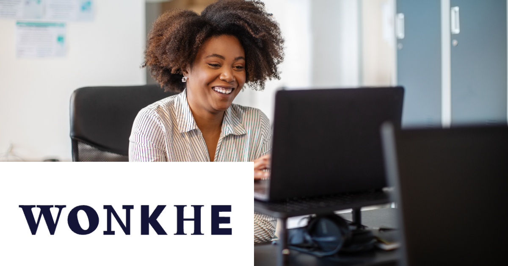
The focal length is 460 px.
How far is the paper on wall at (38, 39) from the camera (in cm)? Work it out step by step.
Opposite edges: (15, 39), (65, 39)
Physical size ≈ 28.5 cm
Size in the image = 65 - 15 = 50 px
Distance from the camera = focal length * physical size / size in the image = 460 * 28.5 / 50 = 262.2 cm
